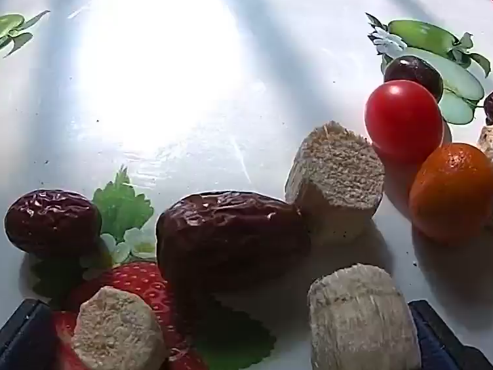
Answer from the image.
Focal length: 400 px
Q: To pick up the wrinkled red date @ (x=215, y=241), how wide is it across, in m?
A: 0.026 m
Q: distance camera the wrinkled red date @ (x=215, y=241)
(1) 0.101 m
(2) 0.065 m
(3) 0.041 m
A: (1) 0.101 m
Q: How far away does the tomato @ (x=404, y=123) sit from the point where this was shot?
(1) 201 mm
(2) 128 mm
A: (2) 128 mm
